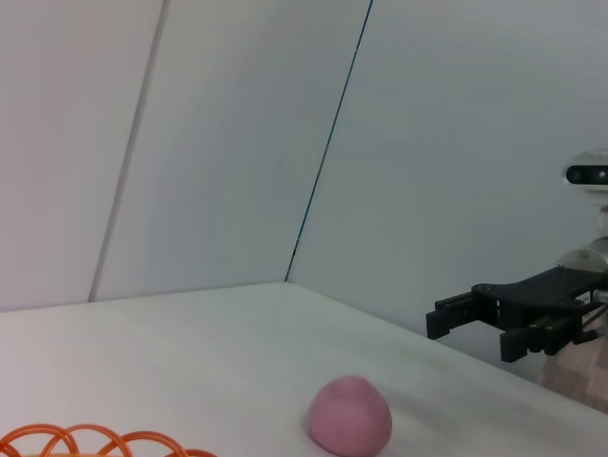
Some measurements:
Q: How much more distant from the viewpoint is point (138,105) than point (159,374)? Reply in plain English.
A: by 8.3 cm
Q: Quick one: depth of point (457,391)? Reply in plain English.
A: Maybe 70.5 cm.
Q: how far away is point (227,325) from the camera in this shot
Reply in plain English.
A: About 69.2 cm from the camera.
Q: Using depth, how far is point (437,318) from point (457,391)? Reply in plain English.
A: approx 19.5 cm
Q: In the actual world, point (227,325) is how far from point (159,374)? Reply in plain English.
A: That's roughly 18.0 cm.
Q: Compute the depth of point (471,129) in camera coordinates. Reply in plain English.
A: The camera is 87.9 cm from point (471,129).
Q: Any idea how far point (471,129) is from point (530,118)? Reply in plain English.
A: About 7.6 cm, straight-line.
